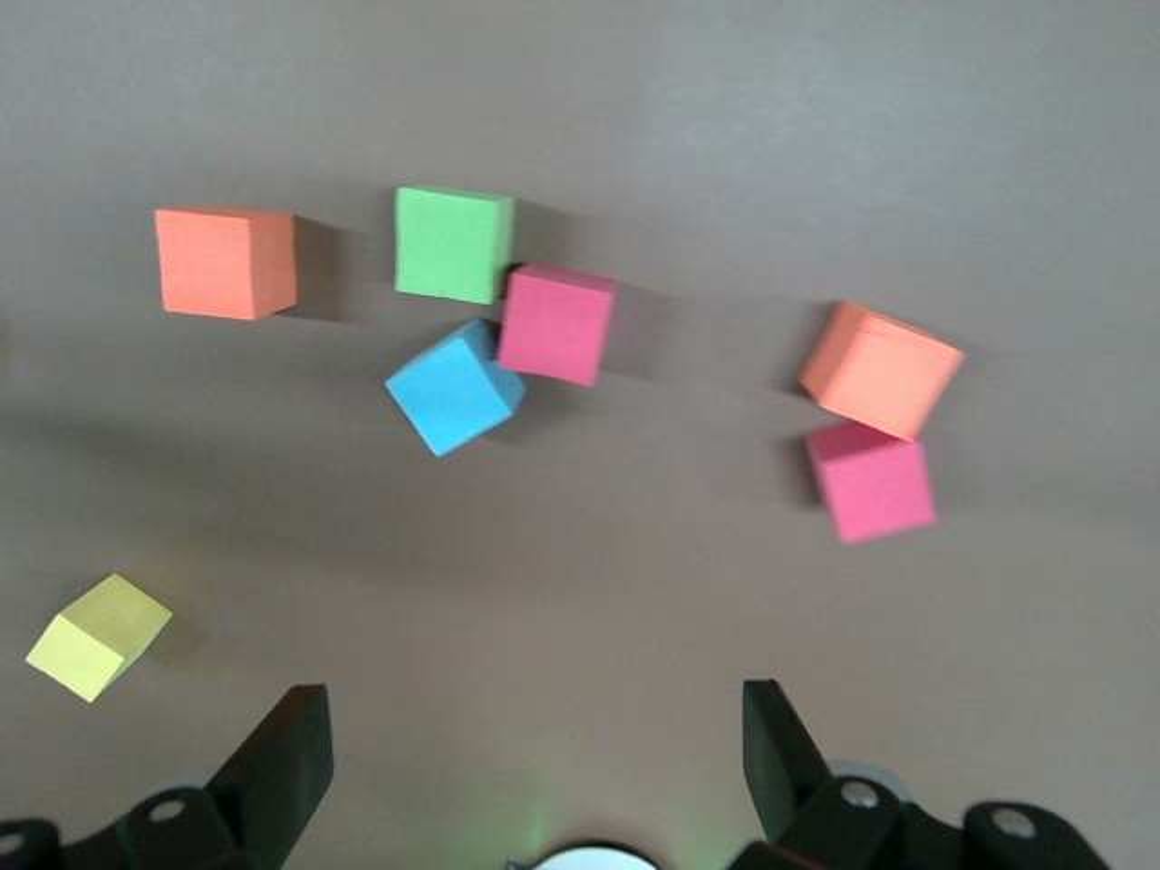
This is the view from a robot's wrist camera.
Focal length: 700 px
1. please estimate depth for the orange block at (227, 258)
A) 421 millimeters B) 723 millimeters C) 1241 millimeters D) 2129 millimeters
A
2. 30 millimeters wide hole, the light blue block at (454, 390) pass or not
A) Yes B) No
B
